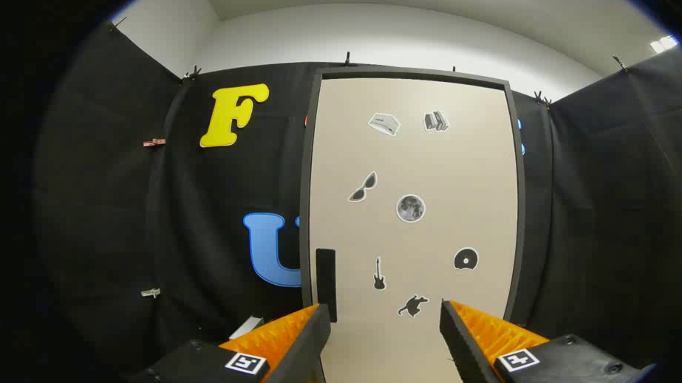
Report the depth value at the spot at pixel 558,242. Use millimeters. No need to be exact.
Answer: 750 millimetres
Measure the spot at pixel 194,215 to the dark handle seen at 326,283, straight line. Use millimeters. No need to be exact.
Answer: 727 millimetres
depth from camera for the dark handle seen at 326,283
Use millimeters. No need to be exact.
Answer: 355 millimetres
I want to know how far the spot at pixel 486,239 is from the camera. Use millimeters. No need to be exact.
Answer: 323 millimetres
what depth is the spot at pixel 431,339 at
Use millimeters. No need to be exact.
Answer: 321 millimetres
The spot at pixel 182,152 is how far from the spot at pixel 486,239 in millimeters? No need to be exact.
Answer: 1064 millimetres
